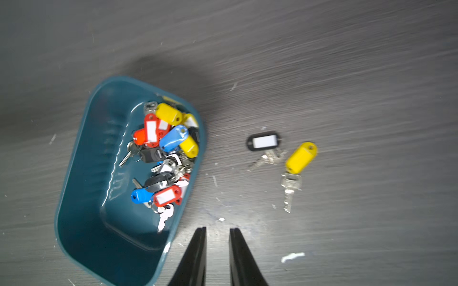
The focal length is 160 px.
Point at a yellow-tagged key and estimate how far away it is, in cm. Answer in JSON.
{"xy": [301, 157], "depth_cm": 22.3}
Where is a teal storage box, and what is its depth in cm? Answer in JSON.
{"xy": [94, 198], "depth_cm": 25.7}
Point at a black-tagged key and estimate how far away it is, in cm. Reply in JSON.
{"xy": [264, 142], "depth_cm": 23.2}
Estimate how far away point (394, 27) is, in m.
0.20
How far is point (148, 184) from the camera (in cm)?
25.5
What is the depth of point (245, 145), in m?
0.24
